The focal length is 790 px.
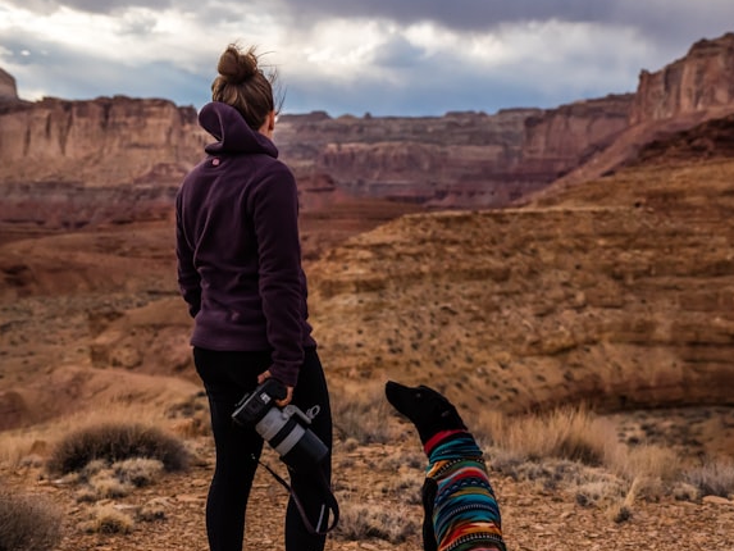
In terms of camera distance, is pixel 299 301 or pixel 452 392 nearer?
pixel 299 301

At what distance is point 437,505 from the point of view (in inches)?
138

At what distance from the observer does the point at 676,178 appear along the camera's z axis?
45527mm

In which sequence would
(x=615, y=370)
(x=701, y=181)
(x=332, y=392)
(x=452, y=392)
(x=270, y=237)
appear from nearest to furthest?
1. (x=270, y=237)
2. (x=332, y=392)
3. (x=452, y=392)
4. (x=615, y=370)
5. (x=701, y=181)

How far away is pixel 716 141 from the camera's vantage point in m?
60.0

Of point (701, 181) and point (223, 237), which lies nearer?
point (223, 237)

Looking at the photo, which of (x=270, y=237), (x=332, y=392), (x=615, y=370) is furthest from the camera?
(x=615, y=370)

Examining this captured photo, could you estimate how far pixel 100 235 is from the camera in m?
70.8

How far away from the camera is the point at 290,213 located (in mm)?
3244

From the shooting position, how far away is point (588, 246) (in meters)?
26.1

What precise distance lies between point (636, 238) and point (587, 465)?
20637 millimetres

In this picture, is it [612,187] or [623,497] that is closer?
[623,497]

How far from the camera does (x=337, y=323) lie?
805 inches

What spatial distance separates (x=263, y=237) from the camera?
3207 millimetres

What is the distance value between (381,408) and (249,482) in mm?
6747

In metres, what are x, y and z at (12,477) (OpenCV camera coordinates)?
(-2.90, 1.66, 6.53)

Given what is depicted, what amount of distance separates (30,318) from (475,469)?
43363 mm

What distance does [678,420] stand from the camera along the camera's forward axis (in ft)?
73.1

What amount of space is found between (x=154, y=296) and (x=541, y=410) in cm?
3447

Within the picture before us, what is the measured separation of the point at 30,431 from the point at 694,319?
65.6ft

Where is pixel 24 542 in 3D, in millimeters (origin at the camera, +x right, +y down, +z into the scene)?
(-1876, 1471, 4344)

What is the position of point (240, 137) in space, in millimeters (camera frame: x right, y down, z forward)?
(-520, -564, 3336)

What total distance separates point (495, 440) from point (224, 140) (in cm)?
596
